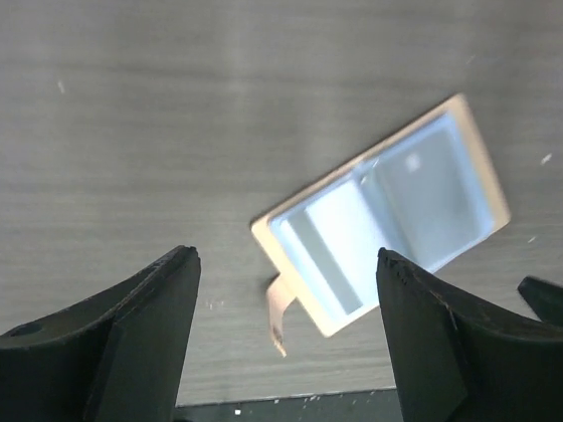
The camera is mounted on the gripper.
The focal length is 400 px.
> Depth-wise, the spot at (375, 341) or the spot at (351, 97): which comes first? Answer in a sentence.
In the comparison between the spot at (375, 341) and the spot at (351, 97), the closer to the camera is the spot at (351, 97).
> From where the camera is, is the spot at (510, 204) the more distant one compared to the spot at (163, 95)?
Yes
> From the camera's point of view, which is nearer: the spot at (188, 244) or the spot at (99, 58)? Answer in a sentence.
Weighing the spot at (188, 244) against the spot at (99, 58) for camera distance, the nearer is the spot at (99, 58).
